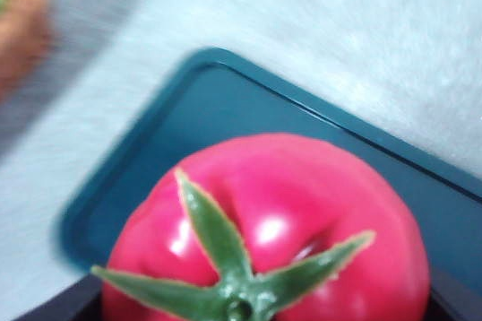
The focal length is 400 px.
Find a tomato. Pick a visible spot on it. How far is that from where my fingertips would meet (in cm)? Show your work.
Where the fingertips would meet: pixel (265, 253), depth ≈ 12.3 cm
Tomato: pixel (300, 198), depth ≈ 7.9 cm
Ahead = object depth - fingertip depth = 7.9 - 12.3 = -4.4 cm
Right of the fingertips ≈ 0.6 cm
Down from the fingertips ≈ -2.1 cm
Total distance = √(ahead² + right² + down²) = √((-4.4)² + 0.6² + (-2.1)²) = 4.9 cm
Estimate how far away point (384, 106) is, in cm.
25.6
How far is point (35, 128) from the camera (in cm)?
26.6
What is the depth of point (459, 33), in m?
0.27
